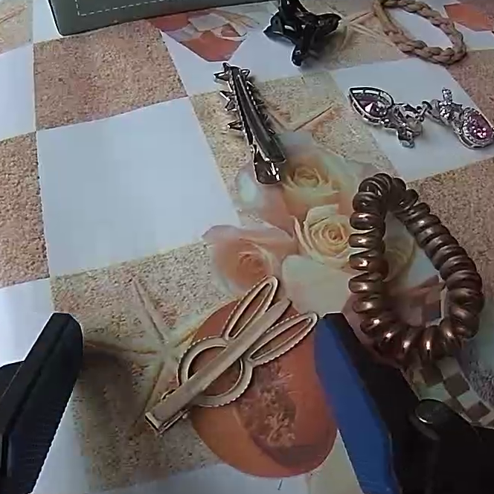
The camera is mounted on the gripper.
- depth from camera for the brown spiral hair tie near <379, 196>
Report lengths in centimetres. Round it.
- about 13 cm
